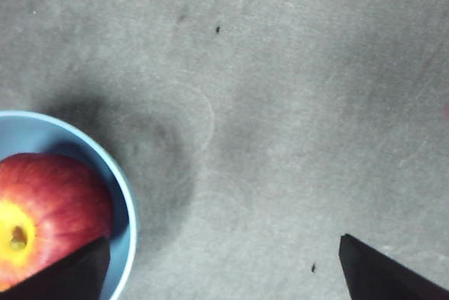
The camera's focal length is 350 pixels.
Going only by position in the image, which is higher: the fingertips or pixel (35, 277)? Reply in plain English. In the image, the fingertips appear higher than pixel (35, 277).
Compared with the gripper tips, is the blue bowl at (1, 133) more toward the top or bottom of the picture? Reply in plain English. The blue bowl at (1, 133) is closer to the top edge than the gripper tips.
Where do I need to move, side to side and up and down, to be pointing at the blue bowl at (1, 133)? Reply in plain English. 4.7 in to the left and 0.8 in up.
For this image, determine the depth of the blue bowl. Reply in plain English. 7.4 in.
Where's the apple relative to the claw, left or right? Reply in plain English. Confirmed: left.
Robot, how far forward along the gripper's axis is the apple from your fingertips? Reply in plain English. The apple: 1.5 in.
